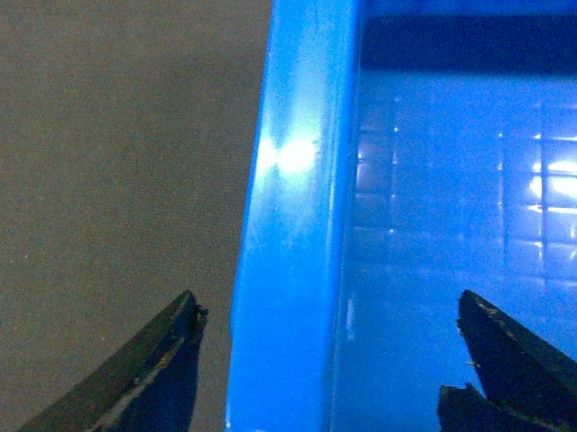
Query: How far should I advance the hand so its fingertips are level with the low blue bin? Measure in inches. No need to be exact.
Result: roughly 5 in
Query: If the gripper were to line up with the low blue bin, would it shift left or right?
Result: right
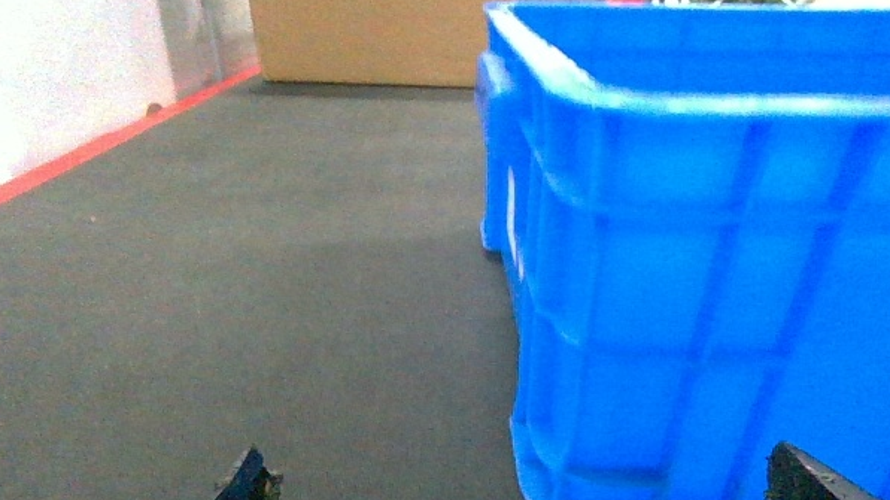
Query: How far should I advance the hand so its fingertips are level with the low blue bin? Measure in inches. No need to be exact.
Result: roughly 3 in
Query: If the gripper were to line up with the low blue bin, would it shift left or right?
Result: right
